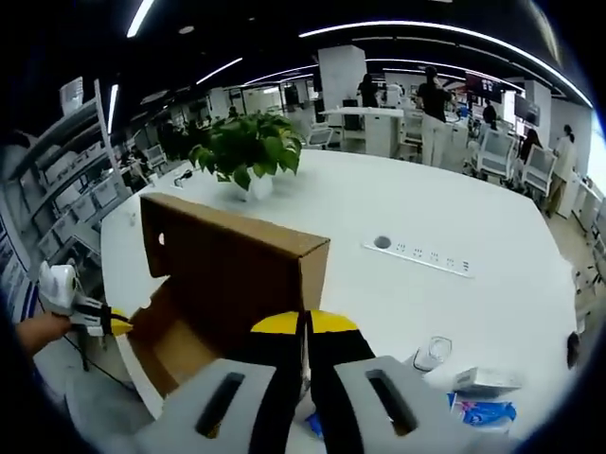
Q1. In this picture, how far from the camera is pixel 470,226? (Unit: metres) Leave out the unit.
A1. 0.42

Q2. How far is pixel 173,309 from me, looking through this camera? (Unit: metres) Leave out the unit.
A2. 0.31

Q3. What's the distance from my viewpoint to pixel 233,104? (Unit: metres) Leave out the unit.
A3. 5.27

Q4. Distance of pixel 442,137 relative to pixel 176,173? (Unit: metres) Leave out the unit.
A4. 2.86

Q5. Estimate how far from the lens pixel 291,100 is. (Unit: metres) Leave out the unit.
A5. 5.25

